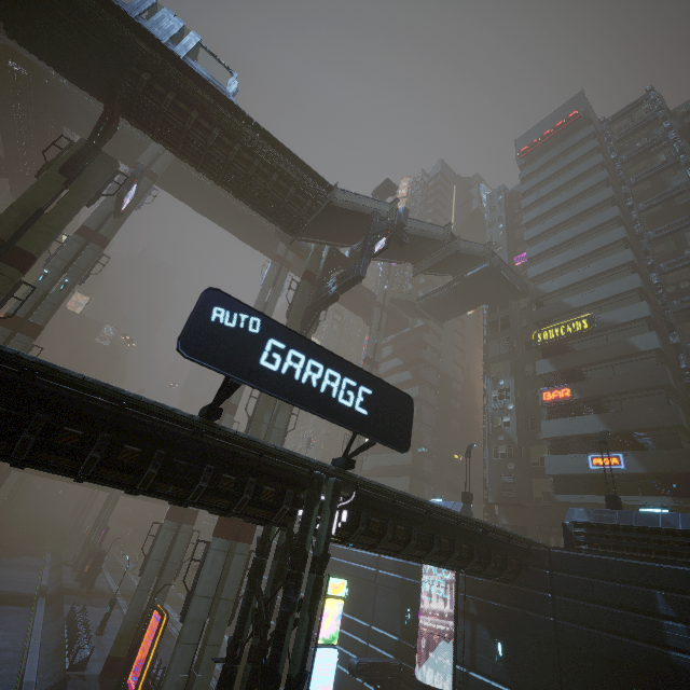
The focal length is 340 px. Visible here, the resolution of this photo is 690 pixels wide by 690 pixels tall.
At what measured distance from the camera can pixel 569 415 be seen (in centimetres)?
2877

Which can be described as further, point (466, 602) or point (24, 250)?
point (466, 602)

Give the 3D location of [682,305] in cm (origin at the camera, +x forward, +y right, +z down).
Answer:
(2914, 2855, -332)

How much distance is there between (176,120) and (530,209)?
4099cm

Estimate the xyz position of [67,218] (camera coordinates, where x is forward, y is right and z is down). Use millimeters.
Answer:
(18484, -14874, -6787)

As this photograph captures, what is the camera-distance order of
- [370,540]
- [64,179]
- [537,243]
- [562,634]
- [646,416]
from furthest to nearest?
[537,243] > [646,416] > [64,179] > [562,634] > [370,540]

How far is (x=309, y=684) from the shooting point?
397 inches

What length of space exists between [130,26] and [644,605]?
115 feet

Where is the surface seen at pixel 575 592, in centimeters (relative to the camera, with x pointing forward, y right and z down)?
(1566, 1045, 1123)

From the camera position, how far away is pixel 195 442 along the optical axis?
9.47 meters

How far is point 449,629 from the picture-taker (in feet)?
63.4

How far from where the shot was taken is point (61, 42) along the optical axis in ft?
58.5

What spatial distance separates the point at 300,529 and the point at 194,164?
831 inches

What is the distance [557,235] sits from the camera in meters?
37.8

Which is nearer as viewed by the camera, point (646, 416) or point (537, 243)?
point (646, 416)

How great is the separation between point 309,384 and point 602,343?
30.2 metres

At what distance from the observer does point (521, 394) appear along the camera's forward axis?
117 ft

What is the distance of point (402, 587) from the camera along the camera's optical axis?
73.7ft

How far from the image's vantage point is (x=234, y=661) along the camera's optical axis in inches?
435

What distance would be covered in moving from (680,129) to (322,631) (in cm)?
5300

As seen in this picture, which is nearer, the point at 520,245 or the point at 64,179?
the point at 64,179

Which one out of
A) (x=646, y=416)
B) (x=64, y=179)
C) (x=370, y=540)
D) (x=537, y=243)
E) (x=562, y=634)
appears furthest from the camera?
(x=537, y=243)

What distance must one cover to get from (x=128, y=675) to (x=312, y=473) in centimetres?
1891
